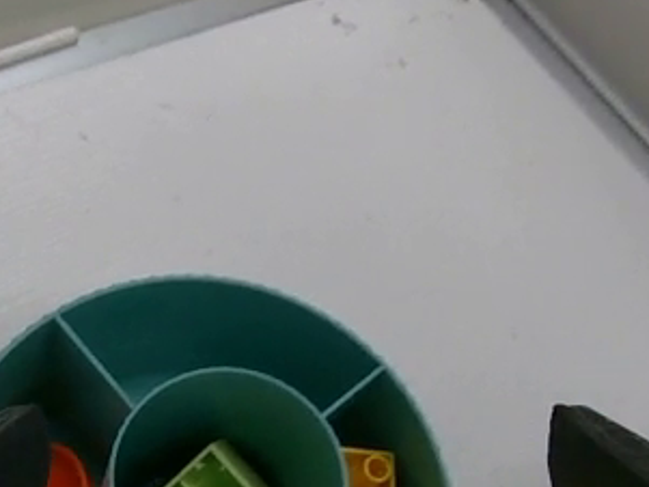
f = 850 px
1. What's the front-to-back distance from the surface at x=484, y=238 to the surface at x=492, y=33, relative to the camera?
How much farther the surface at x=492, y=33 is than the surface at x=484, y=238 from the camera: 9.9 cm.
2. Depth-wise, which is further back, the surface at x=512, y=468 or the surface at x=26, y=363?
Seen from the camera, of the surface at x=512, y=468 and the surface at x=26, y=363 the further one is the surface at x=512, y=468.
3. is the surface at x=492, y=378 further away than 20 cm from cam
Yes
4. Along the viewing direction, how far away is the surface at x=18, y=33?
The distance between the lens and the surface at x=18, y=33 is 43.3 cm.
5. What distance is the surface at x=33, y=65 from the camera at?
Seen from the camera, the surface at x=33, y=65 lies at a depth of 42.4 cm.
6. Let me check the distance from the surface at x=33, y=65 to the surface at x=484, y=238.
The distance separating the surface at x=33, y=65 and the surface at x=484, y=238 is roughly 24.3 cm.
